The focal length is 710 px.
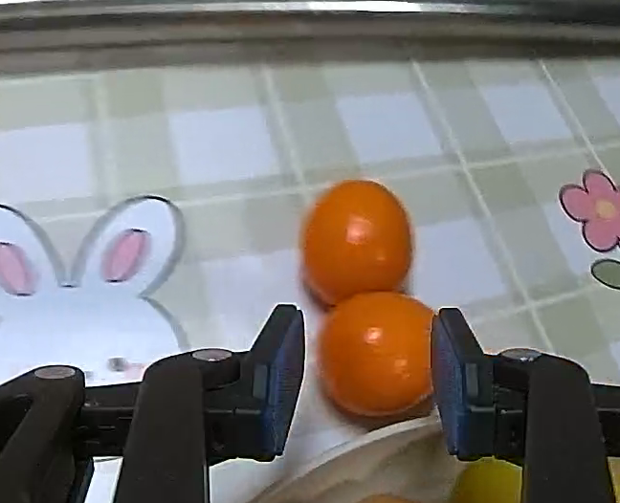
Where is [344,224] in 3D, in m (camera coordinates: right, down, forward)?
(0.010, -0.008, 0.203)

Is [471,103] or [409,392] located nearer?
[409,392]

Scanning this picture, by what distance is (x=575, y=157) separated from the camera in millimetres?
271

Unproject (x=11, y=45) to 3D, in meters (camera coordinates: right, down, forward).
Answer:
(-0.107, -0.069, 0.231)

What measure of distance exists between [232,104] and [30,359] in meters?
0.115

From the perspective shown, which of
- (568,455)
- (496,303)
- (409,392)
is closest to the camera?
(568,455)

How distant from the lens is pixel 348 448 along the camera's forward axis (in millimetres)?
167

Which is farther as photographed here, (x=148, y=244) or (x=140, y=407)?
(x=148, y=244)

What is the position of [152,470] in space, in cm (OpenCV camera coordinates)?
(-1.8, 2.5, 7.7)

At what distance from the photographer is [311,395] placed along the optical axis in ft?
0.664

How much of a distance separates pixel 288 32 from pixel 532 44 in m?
0.118

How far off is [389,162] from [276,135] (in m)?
0.041

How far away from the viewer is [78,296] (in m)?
0.203

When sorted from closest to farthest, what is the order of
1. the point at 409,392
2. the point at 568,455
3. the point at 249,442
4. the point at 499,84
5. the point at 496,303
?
1. the point at 568,455
2. the point at 249,442
3. the point at 409,392
4. the point at 496,303
5. the point at 499,84

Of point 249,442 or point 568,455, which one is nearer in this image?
point 568,455

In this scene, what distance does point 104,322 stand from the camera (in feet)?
0.659

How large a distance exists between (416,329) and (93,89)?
0.140m

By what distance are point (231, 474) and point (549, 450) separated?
0.405 feet

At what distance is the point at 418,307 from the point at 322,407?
0.132ft

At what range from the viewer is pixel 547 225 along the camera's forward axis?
9.91 inches

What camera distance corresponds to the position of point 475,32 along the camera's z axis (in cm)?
27.9

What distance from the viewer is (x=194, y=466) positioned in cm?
7.8

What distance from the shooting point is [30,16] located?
0.226 m
